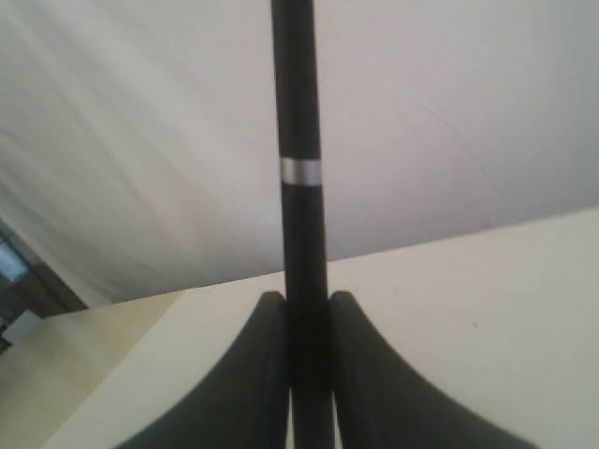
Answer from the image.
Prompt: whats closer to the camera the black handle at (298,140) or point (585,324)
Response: the black handle at (298,140)

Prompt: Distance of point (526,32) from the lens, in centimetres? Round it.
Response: Depth: 47 cm.

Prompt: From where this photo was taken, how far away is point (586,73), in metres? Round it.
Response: 0.47 m from the camera.

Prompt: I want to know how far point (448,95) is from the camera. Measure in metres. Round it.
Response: I'd estimate 0.55 m.

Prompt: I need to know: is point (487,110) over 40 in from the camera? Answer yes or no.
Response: No.

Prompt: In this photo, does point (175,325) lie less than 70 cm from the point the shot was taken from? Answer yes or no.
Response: No.

